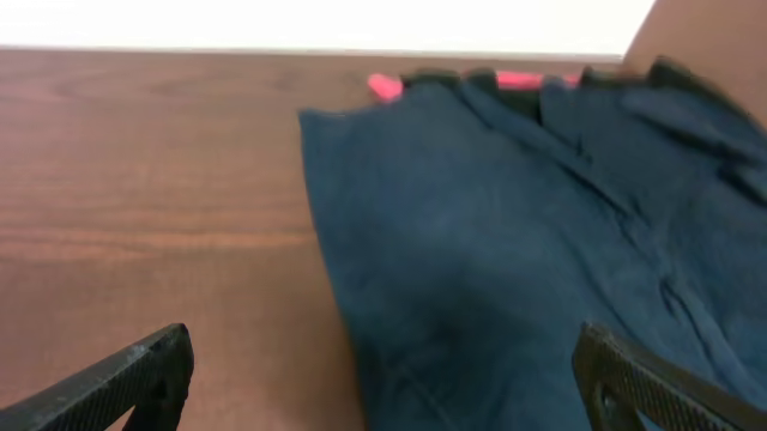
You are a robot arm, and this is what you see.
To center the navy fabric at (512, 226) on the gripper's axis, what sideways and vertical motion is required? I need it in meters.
In the gripper frame, pointing the fingers straight at the navy fabric at (512, 226) calls for a shift of 0.115 m to the right and 0.082 m down.

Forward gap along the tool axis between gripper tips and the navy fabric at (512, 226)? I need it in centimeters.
Approximately 23.6 cm.

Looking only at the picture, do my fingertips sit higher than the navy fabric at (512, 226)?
No.

